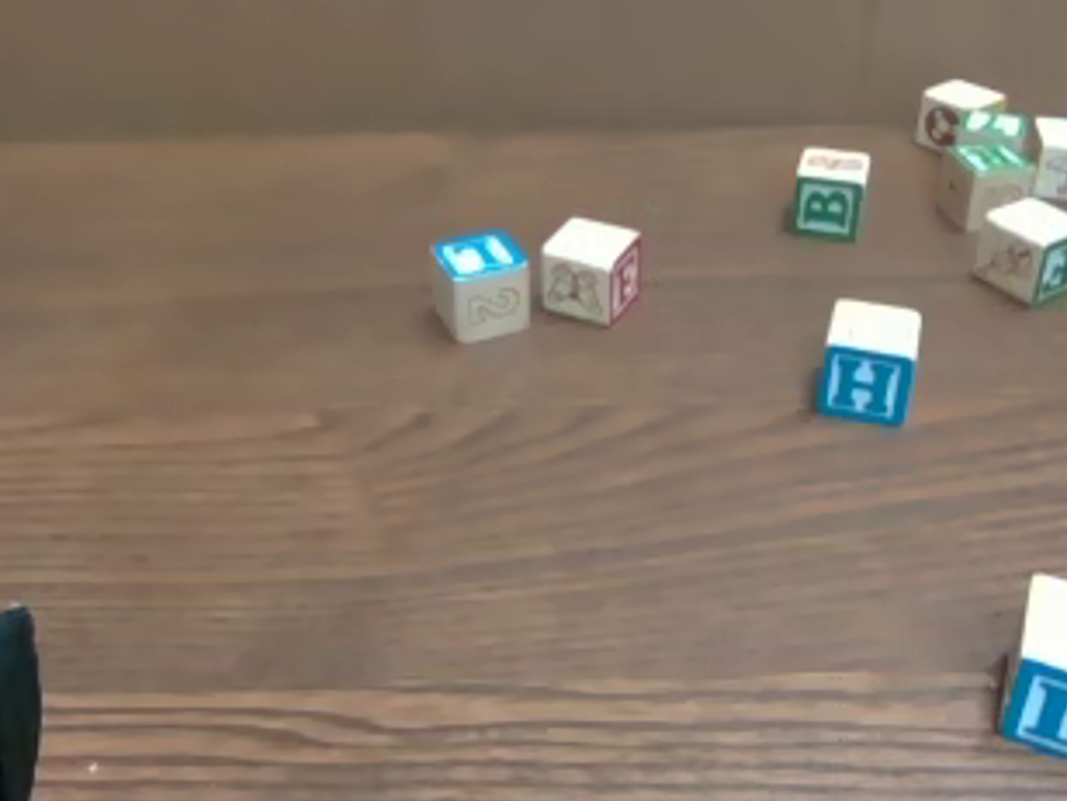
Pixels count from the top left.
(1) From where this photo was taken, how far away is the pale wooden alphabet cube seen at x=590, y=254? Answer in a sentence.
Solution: The pale wooden alphabet cube seen at x=590, y=254 sits 440 millimeters from the camera.
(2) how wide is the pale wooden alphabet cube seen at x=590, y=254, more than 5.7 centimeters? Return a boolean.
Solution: False
